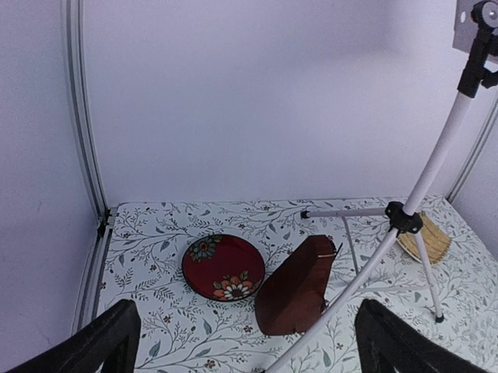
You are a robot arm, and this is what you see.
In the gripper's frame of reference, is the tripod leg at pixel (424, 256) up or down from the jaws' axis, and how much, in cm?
The up/down offset of the tripod leg at pixel (424, 256) from the tool axis, in the gripper's own frame, is 17.0cm down.

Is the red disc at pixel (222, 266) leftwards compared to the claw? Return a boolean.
True

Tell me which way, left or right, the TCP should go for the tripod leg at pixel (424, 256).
With the gripper as reference, the tripod leg at pixel (424, 256) sits to the right.

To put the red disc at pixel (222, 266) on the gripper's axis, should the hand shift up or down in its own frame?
To aim directly at the red disc at pixel (222, 266), the end effector must shift, in its own frame, down.

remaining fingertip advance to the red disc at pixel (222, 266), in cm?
The approach-axis offset between the TCP and the red disc at pixel (222, 266) is 31.8cm.

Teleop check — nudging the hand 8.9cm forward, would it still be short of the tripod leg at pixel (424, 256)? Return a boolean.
True

